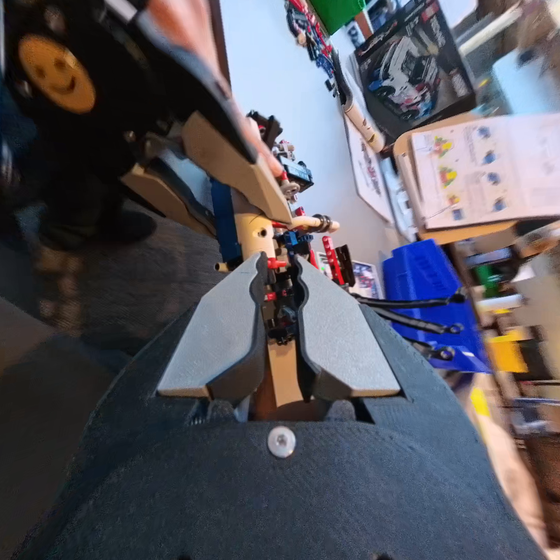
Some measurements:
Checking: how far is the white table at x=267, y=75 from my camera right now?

Approximately 349 millimetres.

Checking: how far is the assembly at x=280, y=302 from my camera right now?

Approximately 215 millimetres.

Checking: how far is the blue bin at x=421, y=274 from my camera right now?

Approximately 560 millimetres.

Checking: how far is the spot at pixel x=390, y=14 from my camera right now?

Approximately 2654 millimetres.

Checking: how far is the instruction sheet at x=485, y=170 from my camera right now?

Approximately 626 millimetres.

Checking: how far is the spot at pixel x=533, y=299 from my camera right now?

Approximately 4796 millimetres.

